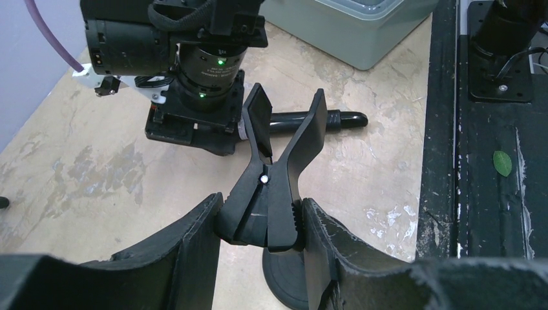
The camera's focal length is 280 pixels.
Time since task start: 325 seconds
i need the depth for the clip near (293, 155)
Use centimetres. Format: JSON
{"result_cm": 13.6}
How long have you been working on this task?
325 seconds
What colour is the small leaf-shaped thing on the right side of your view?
The leaf-shaped thing is green.
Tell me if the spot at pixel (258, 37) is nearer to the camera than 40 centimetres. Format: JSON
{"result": true}
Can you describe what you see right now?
My gripper fingers are around a black clip-like object above a worn, pale tabletop, with another robot arm and part of a bin further back.
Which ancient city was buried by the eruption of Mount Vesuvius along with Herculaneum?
Pompeii
